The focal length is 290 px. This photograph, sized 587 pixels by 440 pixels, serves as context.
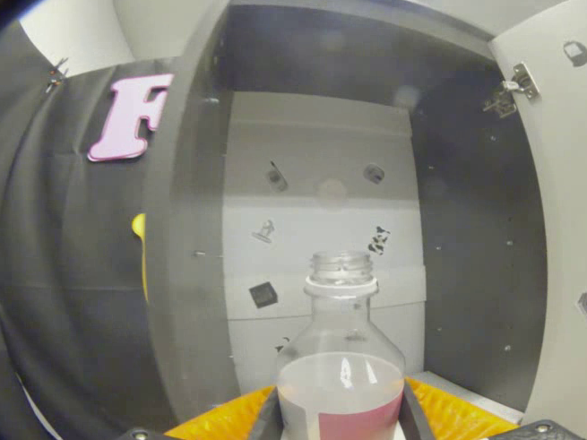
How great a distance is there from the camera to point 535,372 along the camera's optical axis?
0.672 feet

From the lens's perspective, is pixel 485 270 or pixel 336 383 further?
pixel 485 270

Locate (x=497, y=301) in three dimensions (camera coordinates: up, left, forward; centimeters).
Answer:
(-12.4, -27.5, 30.2)

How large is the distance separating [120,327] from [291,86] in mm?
703

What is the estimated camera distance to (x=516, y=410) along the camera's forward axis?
21.0cm

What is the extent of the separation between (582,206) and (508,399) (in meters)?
0.31

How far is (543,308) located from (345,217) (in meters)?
0.35

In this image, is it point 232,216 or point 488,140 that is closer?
point 488,140

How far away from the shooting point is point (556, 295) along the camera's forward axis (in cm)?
20.1

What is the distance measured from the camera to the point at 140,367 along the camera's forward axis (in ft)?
1.79

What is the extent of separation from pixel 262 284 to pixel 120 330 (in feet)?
1.43

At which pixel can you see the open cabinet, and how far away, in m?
(323,210), 0.487 m

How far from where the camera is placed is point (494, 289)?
313mm

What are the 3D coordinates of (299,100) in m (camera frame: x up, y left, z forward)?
(0.265, -0.004, 0.518)

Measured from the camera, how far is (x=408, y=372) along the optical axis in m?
0.46

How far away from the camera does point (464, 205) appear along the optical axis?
0.39 m

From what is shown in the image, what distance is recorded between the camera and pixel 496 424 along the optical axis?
0.06m

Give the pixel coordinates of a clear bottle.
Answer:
(341, 397)

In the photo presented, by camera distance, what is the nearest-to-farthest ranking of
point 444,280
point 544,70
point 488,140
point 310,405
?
point 310,405
point 544,70
point 488,140
point 444,280
